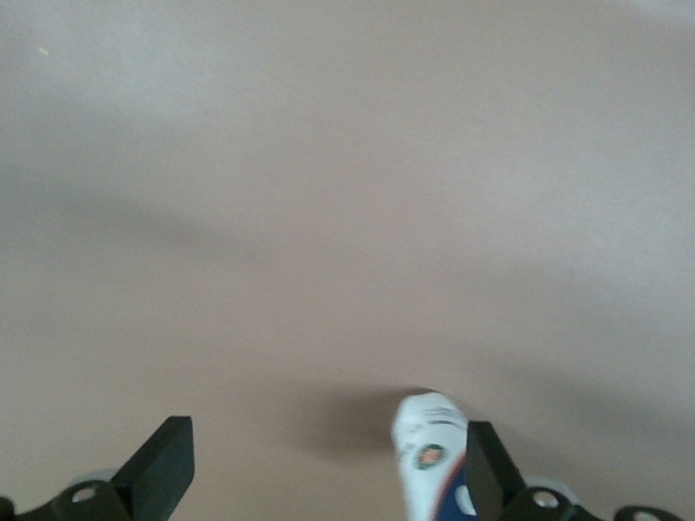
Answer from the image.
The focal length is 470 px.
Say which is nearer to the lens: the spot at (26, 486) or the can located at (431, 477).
the can located at (431, 477)

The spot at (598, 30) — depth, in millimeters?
420 millimeters

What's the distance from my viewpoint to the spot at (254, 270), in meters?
0.466 meters

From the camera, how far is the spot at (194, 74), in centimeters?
43.0 centimeters

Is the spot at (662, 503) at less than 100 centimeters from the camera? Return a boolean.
true

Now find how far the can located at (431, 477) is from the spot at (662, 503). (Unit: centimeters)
35.5 centimeters

